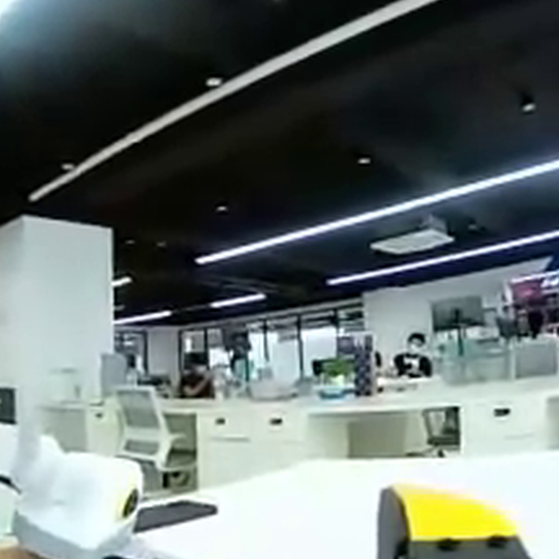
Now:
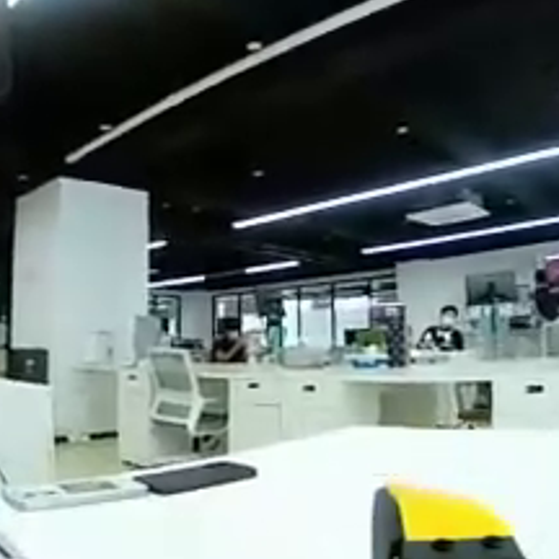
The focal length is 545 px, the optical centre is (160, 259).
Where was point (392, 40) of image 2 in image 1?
[351, 72]
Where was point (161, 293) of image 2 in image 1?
[127, 330]
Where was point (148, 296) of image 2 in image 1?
[114, 333]
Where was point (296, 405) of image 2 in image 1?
[263, 438]
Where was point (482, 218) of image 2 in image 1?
[446, 244]
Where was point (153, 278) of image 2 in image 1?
[119, 314]
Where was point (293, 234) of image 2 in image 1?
[258, 267]
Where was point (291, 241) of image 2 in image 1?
[256, 274]
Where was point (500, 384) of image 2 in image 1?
[468, 408]
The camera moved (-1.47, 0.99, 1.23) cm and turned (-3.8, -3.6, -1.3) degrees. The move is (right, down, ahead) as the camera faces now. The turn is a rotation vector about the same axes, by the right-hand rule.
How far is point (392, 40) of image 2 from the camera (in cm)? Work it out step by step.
Same point in image 1: (351, 72)
Lens distortion: too large to triangulate
Estimated depth: about 318.7 cm
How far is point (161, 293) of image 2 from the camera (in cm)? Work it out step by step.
Same point in image 1: (127, 330)
Lens distortion: small
Corrected for the turn = (127, 330) rotated by (3.8, 3.6, 1.3) degrees = (160, 293)
Disparity in x = 160 - 161 = -1 px, too small to triangulate
Estimated depth: about 560.4 cm
